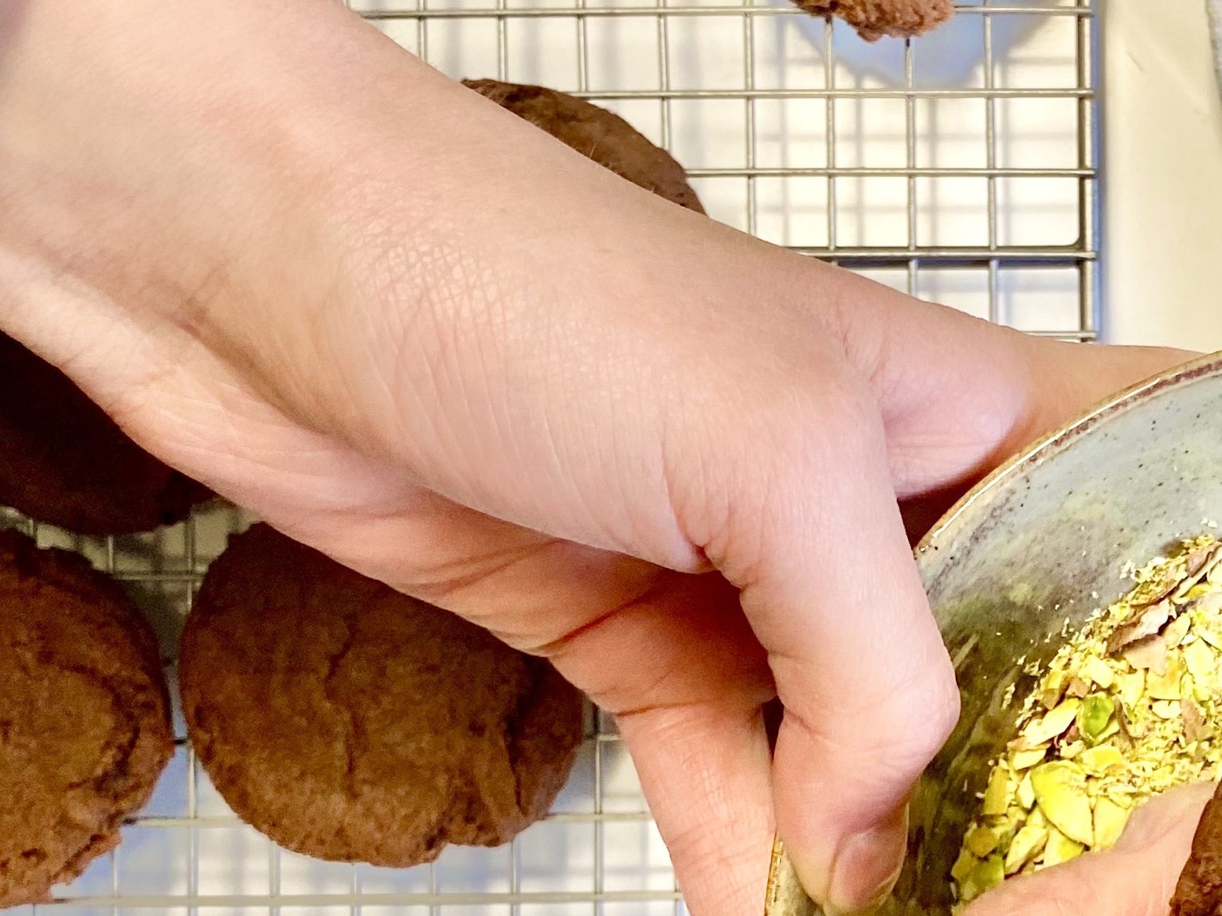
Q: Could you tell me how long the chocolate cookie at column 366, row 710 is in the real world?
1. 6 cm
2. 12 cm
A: 1
